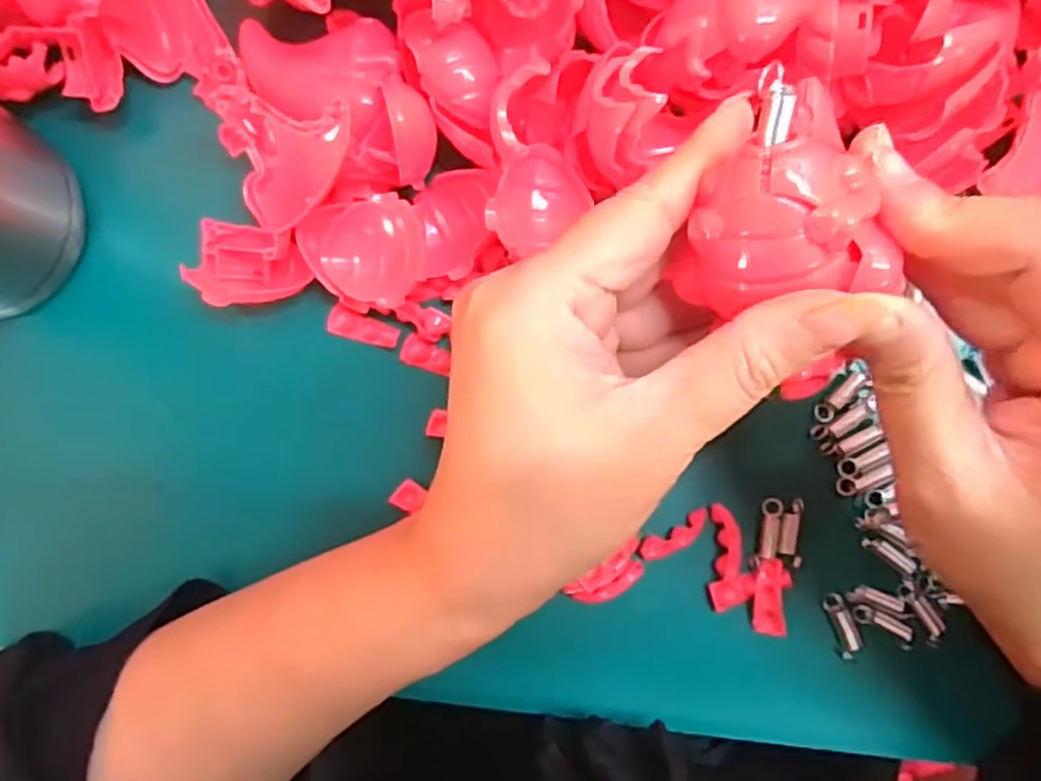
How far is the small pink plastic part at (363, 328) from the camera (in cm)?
28.4
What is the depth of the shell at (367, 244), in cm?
26.8
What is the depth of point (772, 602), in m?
0.27
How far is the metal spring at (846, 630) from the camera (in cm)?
27.5
